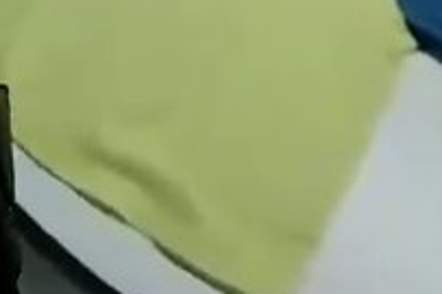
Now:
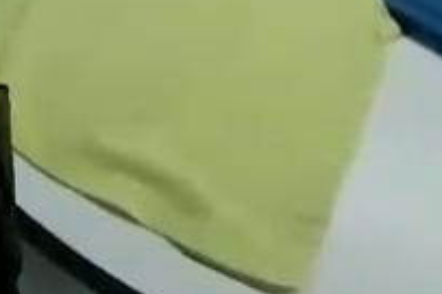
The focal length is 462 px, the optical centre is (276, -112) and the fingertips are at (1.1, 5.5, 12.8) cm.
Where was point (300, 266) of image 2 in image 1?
[285, 282]
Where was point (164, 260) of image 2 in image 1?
[150, 264]
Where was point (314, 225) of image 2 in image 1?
[303, 240]
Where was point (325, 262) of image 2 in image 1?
[311, 279]
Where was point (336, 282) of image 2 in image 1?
out of view
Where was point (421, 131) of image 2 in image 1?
[427, 150]
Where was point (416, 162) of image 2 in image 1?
[419, 181]
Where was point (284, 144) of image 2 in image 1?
[283, 155]
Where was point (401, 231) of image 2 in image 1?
[395, 253]
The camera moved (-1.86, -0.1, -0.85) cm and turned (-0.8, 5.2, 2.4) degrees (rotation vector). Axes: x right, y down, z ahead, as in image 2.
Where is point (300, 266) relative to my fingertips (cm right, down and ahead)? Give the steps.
Same point in image 1: (285, 282)
Lens distortion: large, but it mostly cancels out here
Without the rotation = (285, 282) rotated by (0.8, -5.2, -2.4) degrees = (259, 271)
Shift in x = 259 − 300 = -41 px
Pixels from centre = 259 − 276 = -17 px
Depth = (focal length × move right − pixels from centre × move ahead) / shift = (462 × (-1.86) − (-17) × (-0.85)) / (-41) = (-859.32 − 14.45) / (-41) = -873.77 / (-41) = 21.3 cm
Right of the camera ≈ 1.5 cm
Down from the camera ≈ 23.3 cm
From the fingertips = (right, down, depth) − fingertips = (1.5, 23.3, 21.3) − (1.1, 5.5, 12.8) = (0.4, 17.8, 8.5) cm
Between the fingers? no
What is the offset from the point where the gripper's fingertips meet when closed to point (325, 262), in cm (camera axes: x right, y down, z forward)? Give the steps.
Same point in image 1: (311, 279)
Lens distortion: large, but it mostly cancels out here
Without the rotation = (311, 279) rotated by (0.8, -5.2, -2.4) degrees = (285, 266)
Shift in x = 285 − 325 = -40 px
Pixels from centre = 285 − 276 = 9 px
Depth = (focal length × move right − pixels from centre × move ahead) / shift = (462 × (-1.86) − 9 × (-0.85)) / (-40) = (-859.32 − (-7.65)) / (-40) = -851.67 / (-40) = 21.3 cm
Right of the camera ≈ 3.0 cm
Down from the camera ≈ 22.9 cm
From the fingertips = (right, down, depth) − fingertips = (3.0, 22.9, 21.3) − (1.1, 5.5, 12.8) = (1.9, 17.4, 8.5) cm
Between the fingers? no
